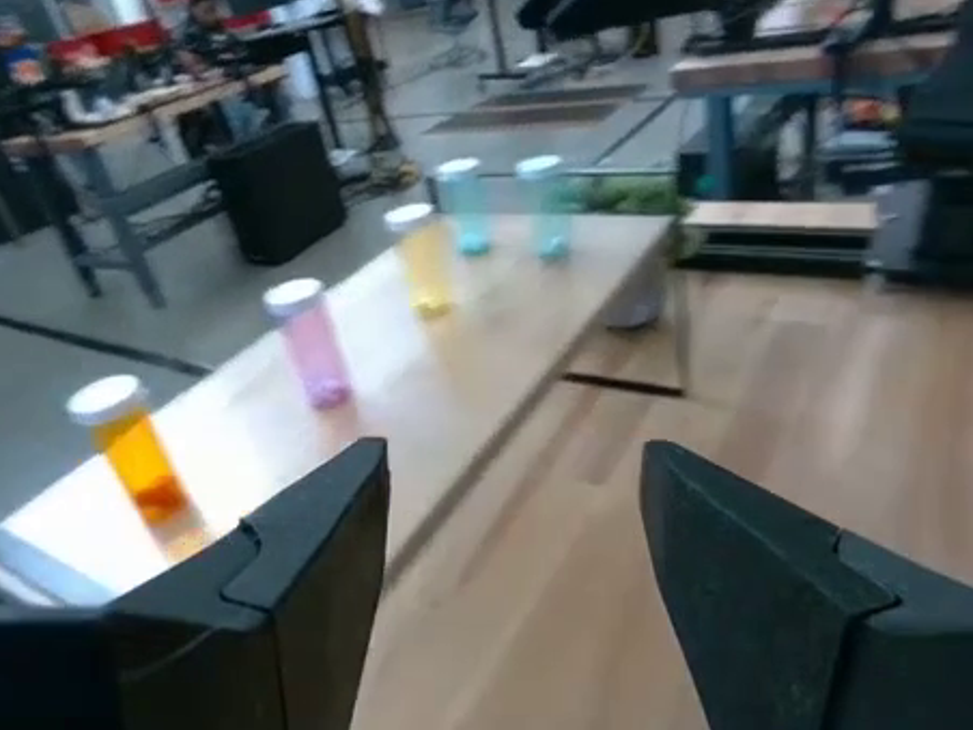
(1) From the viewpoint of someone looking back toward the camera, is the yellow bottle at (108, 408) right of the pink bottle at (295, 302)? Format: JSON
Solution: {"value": "yes"}
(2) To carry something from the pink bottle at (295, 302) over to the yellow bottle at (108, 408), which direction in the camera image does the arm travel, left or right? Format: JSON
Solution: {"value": "left"}
